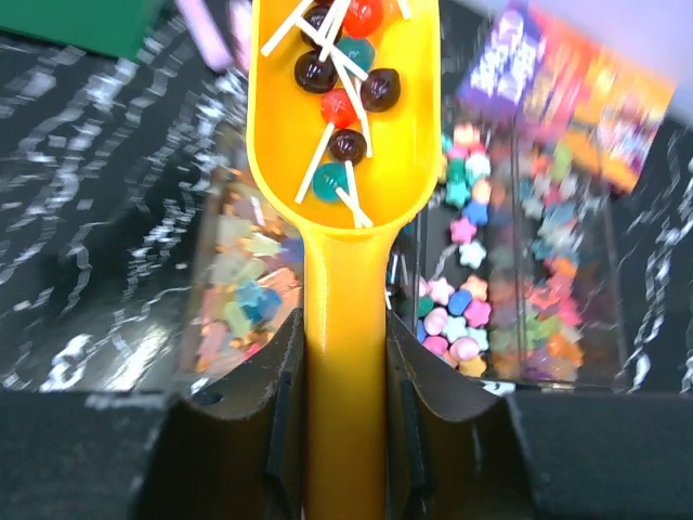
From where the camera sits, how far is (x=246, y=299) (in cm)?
33.2

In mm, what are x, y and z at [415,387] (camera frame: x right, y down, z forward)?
(12, 24, 82)

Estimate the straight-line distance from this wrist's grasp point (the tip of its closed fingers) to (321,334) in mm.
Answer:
35

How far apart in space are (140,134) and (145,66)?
0.250ft

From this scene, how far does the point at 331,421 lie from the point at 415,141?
92 mm

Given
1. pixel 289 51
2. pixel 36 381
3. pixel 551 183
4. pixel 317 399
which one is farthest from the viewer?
pixel 551 183

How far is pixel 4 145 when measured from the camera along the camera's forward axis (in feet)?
1.224

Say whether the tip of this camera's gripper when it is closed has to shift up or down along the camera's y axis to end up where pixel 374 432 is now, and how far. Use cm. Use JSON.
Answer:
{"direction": "down", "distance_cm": 2.5}

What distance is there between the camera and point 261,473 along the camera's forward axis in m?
0.066

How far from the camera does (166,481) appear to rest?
0.130 feet

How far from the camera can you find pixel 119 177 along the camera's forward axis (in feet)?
1.232

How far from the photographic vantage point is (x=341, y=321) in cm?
11.5

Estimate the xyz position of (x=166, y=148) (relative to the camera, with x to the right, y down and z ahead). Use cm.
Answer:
(-17.0, -10.6, 38.7)

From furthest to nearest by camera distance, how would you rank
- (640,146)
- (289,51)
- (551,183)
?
(640,146), (551,183), (289,51)

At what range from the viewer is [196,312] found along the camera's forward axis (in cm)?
34.9

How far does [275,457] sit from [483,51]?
0.460 m

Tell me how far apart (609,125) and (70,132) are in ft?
1.702

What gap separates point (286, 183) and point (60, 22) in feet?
1.407

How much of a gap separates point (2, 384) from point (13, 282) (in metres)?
0.080

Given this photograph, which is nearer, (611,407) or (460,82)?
(611,407)

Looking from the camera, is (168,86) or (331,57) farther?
(168,86)

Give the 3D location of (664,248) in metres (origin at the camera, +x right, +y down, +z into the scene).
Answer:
(0.306, -0.016, 0.410)

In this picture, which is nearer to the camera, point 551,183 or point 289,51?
point 289,51

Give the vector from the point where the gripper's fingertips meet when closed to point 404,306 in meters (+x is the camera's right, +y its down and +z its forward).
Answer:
(0.046, 0.015, 0.201)

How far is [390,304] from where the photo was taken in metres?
0.351

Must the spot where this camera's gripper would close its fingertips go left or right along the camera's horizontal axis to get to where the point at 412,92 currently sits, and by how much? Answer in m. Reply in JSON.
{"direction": "right", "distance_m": 0.023}

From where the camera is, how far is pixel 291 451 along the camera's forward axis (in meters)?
0.098
